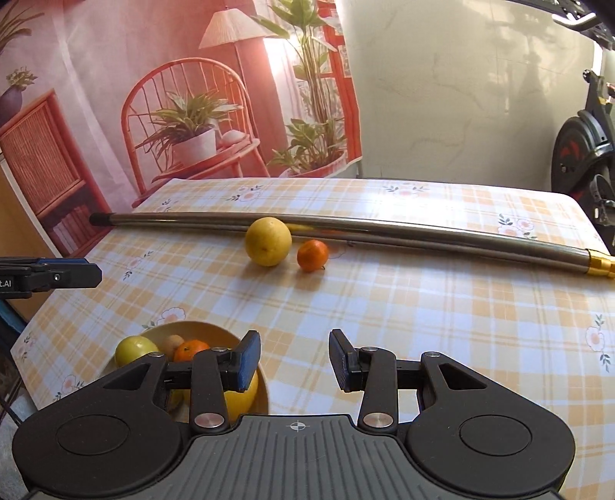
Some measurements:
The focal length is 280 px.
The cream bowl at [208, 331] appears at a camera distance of 26 cm.
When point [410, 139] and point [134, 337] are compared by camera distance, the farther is point [410, 139].
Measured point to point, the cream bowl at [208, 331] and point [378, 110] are 128 cm apart.
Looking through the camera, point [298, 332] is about 27 cm away.
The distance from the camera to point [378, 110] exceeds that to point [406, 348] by 92 cm.
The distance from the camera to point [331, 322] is 27 cm.
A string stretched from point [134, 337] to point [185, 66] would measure 77 cm.
